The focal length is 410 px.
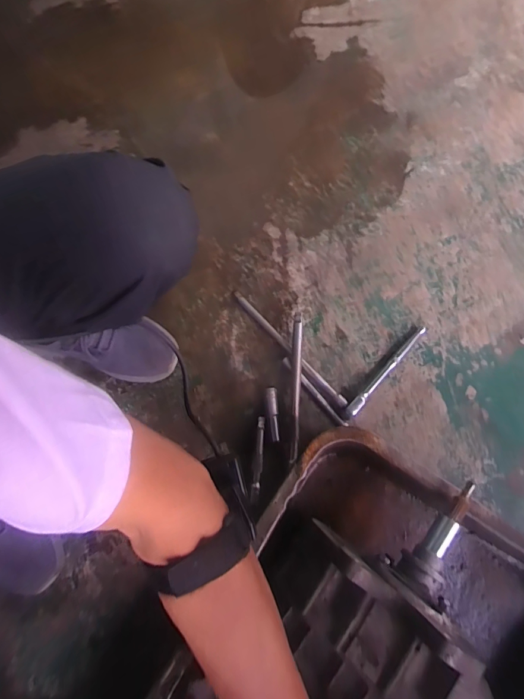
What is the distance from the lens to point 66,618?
56.8 centimetres

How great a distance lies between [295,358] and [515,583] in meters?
0.407

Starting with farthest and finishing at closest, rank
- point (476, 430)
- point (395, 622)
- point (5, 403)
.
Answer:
point (476, 430), point (395, 622), point (5, 403)

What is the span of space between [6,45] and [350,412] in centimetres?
98.8

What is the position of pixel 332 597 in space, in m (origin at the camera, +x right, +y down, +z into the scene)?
(0.075, 0.264, 0.436)

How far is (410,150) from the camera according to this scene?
74.4 centimetres

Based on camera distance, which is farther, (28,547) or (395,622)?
(28,547)

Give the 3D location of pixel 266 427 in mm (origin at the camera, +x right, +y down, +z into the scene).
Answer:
(7, 116, 615)

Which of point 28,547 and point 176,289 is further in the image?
point 176,289

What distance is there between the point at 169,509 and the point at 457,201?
2.333 ft

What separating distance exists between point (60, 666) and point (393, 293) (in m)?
0.722

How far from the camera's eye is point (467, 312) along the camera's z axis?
2.177 ft

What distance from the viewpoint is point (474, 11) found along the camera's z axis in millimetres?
830

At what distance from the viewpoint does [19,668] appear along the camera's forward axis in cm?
55.0

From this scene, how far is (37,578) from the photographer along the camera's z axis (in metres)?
0.559

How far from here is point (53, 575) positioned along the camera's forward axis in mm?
563

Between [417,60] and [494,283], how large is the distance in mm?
471

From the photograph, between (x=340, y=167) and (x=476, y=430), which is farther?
(x=340, y=167)

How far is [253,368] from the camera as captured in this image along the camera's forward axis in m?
0.651

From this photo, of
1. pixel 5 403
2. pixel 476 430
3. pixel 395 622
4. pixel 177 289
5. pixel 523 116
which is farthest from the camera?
pixel 523 116

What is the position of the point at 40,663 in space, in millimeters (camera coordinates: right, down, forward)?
(-299, 423, 552)

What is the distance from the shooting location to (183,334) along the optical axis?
2.190 feet

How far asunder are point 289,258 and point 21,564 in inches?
23.62
